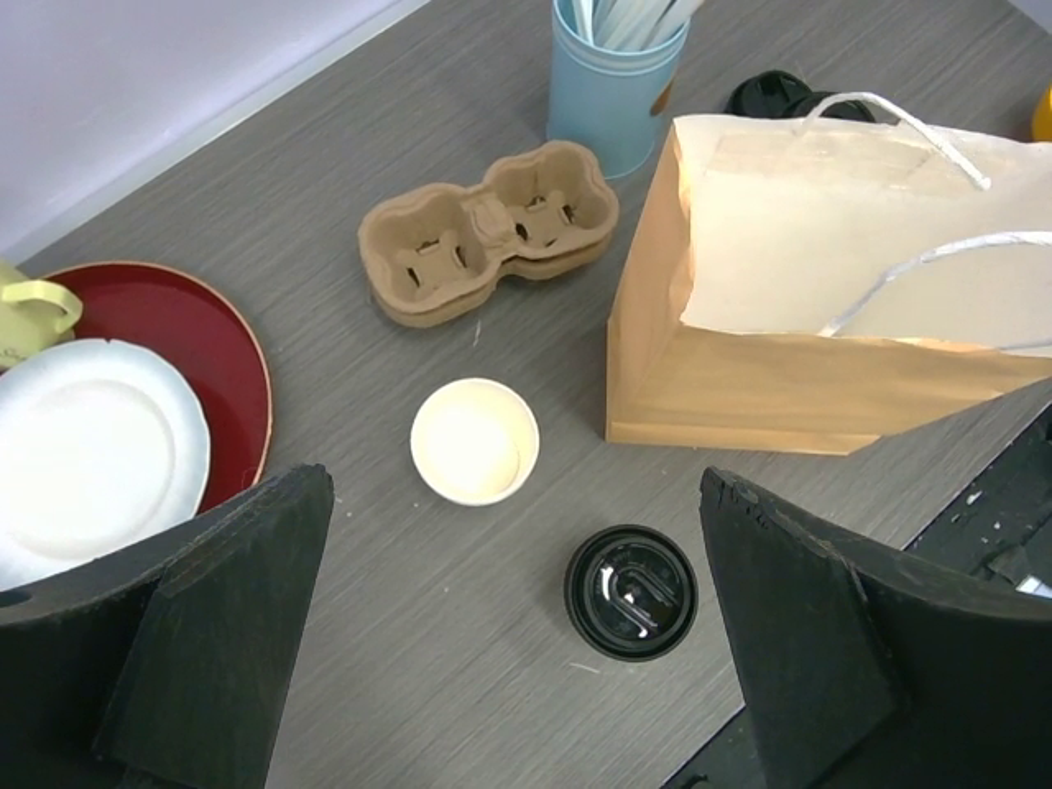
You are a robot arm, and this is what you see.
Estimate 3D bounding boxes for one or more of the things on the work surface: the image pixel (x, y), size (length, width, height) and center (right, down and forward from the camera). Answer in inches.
cardboard cup carrier: [433, 253]; [8.3, 4.3, 3.1]; [-1.1, -5.0, 22.0] in

